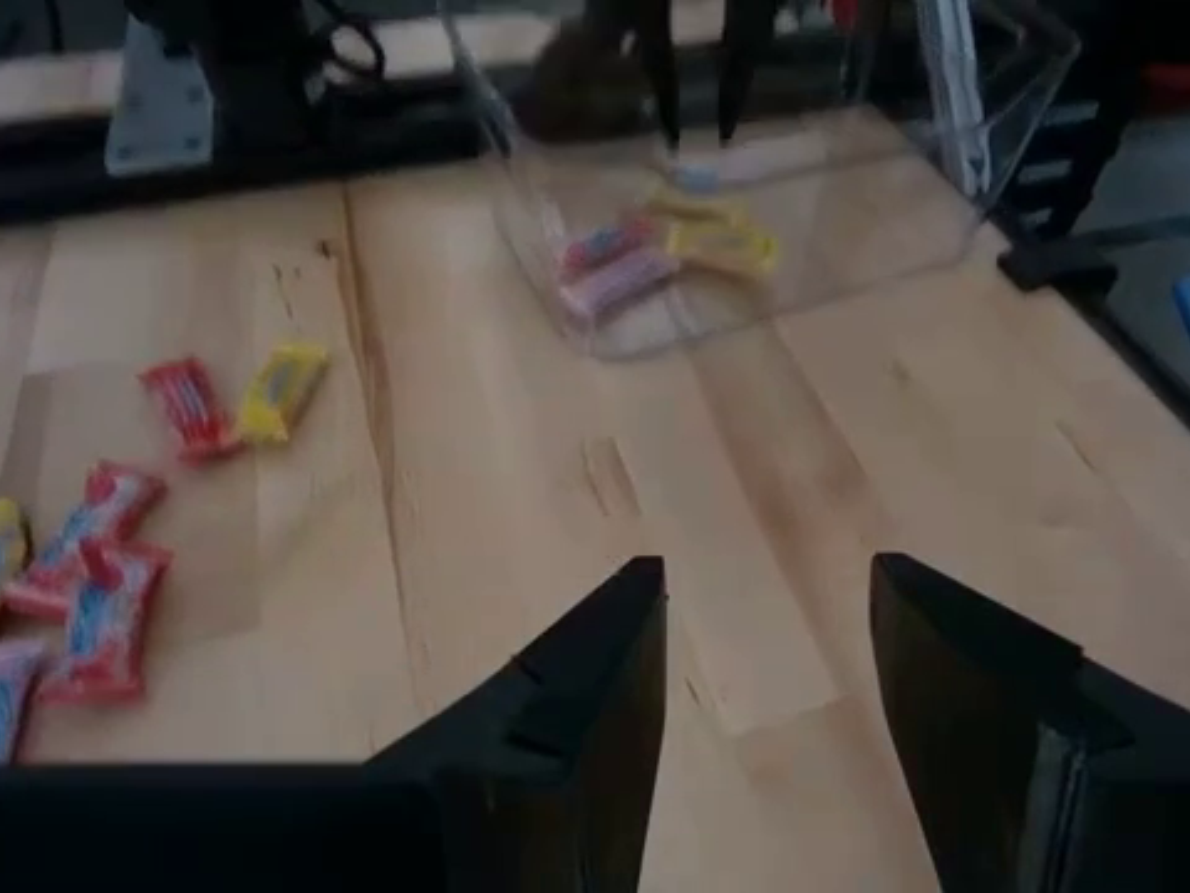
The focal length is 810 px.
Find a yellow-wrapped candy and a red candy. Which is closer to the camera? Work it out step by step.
Yellow-wrapped candy: at (278, 388), depth: about 32.8 cm
Red candy: at (97, 678), depth: about 24.8 cm
Comparison: 24.8 < 32.8
Answer: red candy
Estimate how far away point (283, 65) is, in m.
0.396
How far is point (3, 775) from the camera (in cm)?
3.6
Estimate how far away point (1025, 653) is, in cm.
7.4
